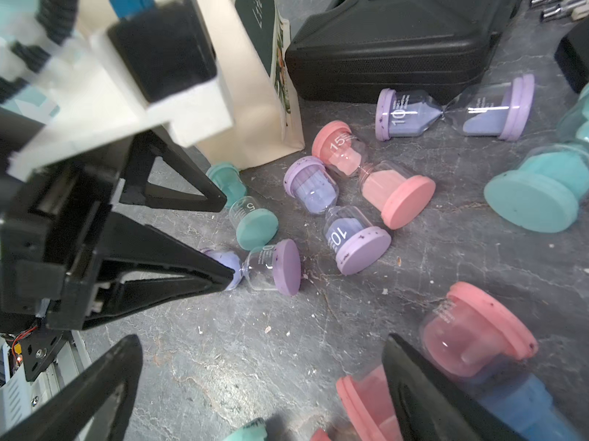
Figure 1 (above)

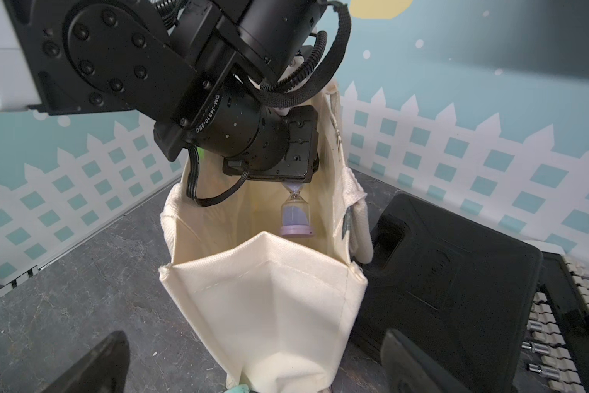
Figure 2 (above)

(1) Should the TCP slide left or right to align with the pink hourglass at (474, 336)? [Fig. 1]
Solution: Right
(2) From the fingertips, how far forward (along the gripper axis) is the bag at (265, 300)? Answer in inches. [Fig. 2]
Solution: 3.4 inches
